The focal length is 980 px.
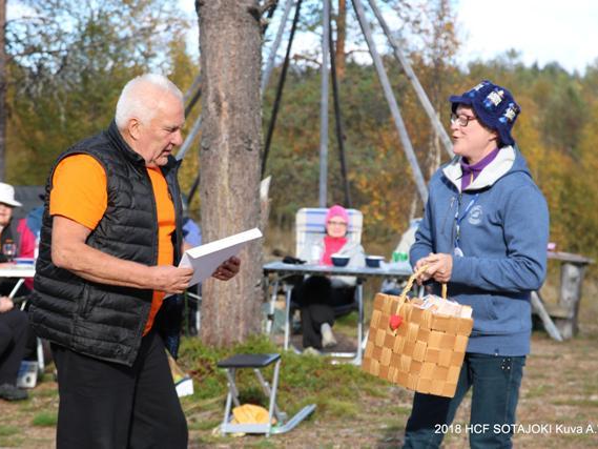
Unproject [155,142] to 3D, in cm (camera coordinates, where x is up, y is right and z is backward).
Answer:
(27, -48, -326)

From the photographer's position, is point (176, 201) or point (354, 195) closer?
point (176, 201)

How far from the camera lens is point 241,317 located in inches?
289

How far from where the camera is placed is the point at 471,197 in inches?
140

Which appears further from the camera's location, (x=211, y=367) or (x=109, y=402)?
(x=211, y=367)

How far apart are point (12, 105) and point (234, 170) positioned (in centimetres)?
1047

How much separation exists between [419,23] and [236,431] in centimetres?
1542

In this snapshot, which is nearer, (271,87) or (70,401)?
(70,401)

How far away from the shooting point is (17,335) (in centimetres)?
724

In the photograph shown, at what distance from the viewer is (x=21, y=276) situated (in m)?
7.54

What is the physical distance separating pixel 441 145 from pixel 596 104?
7162mm

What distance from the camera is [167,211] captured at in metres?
3.33

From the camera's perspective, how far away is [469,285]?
11.4 feet

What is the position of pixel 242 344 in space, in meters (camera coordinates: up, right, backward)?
(-0.89, -0.42, -7.28)

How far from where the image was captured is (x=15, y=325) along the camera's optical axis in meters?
7.25

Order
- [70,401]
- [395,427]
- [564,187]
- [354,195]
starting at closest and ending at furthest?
[70,401] < [395,427] < [564,187] < [354,195]

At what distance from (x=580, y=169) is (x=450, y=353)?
2589cm

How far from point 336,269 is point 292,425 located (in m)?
2.60

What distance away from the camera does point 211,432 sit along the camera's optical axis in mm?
6052

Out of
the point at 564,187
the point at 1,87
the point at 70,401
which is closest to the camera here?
the point at 70,401

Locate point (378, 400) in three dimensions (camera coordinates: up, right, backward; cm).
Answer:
(-129, 59, -720)

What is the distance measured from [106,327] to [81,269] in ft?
0.73

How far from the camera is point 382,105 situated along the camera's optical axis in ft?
76.9
